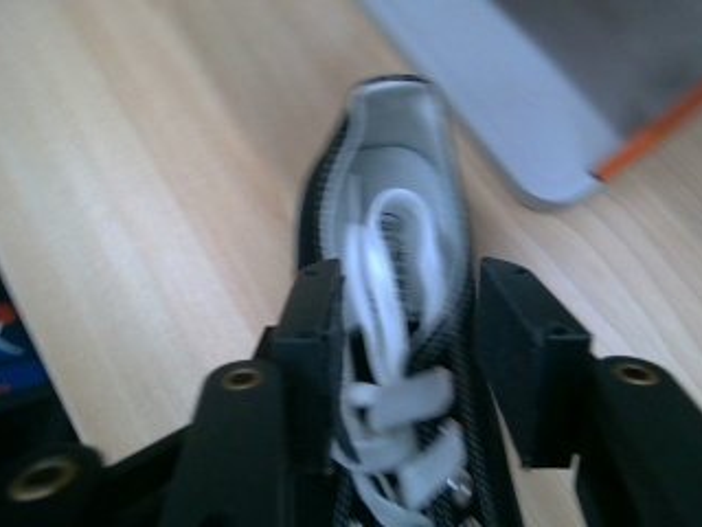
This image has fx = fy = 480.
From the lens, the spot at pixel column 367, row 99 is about 16 centimetres away.
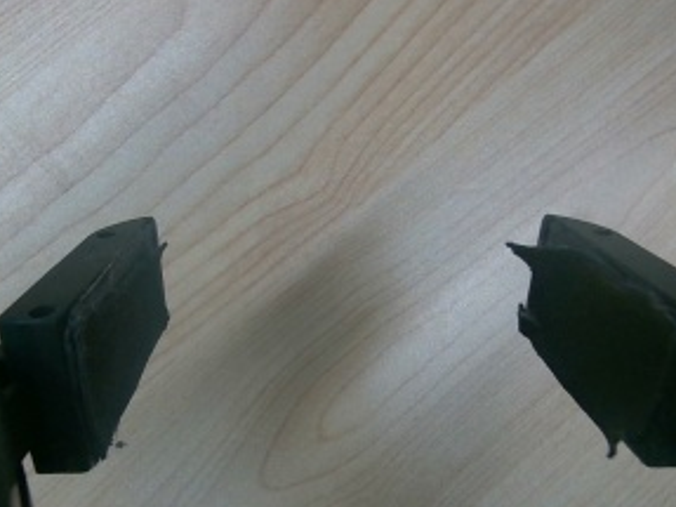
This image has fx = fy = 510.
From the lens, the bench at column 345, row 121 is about 15 centimetres away.
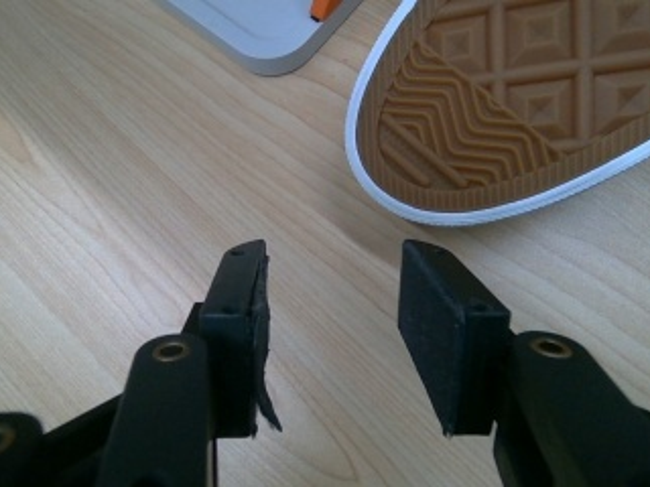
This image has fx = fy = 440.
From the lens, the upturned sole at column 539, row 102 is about 14 centimetres away.
